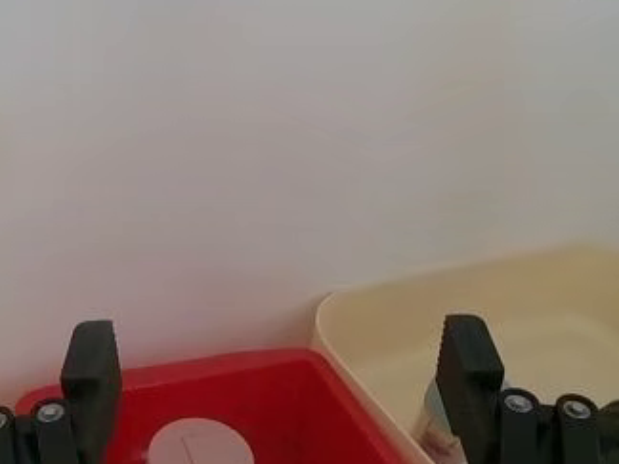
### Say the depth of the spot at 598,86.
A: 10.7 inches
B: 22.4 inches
B

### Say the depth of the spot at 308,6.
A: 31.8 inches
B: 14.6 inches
B

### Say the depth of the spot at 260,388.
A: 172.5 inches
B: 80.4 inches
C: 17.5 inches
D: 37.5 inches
C

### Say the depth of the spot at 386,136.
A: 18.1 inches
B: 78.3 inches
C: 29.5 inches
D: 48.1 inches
A

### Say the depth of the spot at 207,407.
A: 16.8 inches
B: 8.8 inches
A

